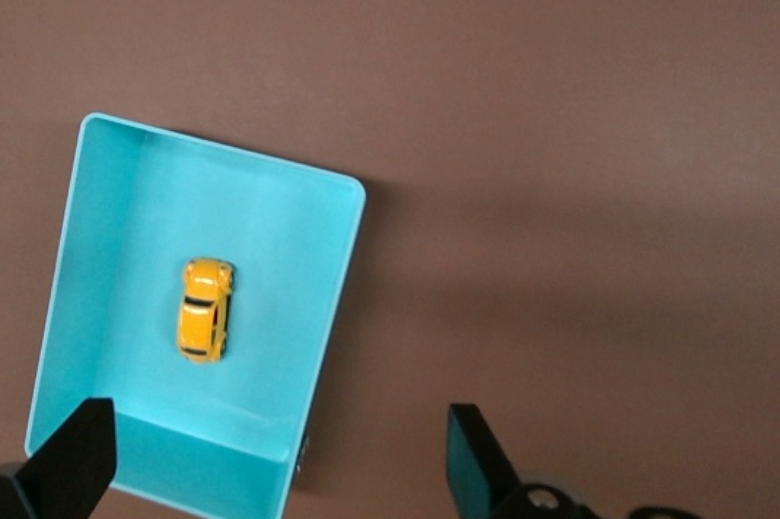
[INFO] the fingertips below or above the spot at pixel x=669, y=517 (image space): above
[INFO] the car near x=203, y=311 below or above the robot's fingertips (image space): above
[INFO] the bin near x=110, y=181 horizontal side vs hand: left
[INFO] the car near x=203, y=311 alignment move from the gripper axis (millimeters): left by 99; down by 55
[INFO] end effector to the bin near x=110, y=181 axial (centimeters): 36.9
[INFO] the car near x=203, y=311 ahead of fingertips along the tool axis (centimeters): 37.0
